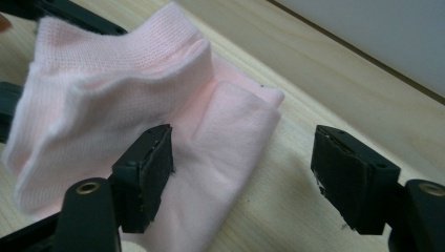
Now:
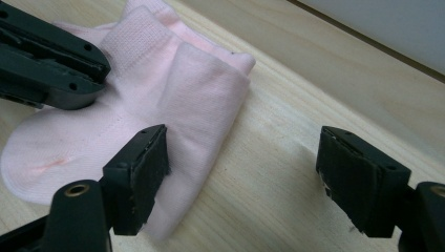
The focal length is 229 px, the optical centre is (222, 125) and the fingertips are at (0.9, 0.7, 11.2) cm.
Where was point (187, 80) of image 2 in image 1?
[222, 113]
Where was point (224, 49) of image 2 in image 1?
[253, 80]
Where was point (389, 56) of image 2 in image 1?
[416, 90]
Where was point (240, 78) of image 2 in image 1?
[274, 114]
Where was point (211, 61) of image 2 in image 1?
[247, 96]
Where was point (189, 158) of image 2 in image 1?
[219, 190]
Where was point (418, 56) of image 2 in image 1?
[442, 90]
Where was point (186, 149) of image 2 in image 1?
[217, 182]
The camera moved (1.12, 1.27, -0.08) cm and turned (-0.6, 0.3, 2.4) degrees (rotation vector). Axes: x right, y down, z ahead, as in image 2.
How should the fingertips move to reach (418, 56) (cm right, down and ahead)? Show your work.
In image 1: (442, 90)
Lens distortion: small
With the camera's turn undone = (442, 90) rotated by (0.6, -0.3, -2.4) degrees = (438, 79)
Disparity in y = 79 - 56 = 23 px
Pixels from centre = 79 - 125 = -46 px
Depth = (focal length * move down - pixels from centre * move ahead) / disparity = (229 * 1.27 - (-46) * (-0.08)) / 23 = (290.83 - 3.68) / 23 = 287.15 / 23 = 12.5 cm
Right of the camera = (x - centre x) * depth / focal length = (418 - 222) * 12.5 / 229 = 10.7 cm
Down from the camera = (y - centre y) * depth / focal length = (56 - 125) * 12.5 / 229 = -3.8 cm
Offset = (right, down, depth) - fingertips = (10.7, -3.8, 12.5) - (0.9, 0.7, 11.2) = (9.8, -4.5, 1.3) cm
Would the fingertips close on that exact spot? no
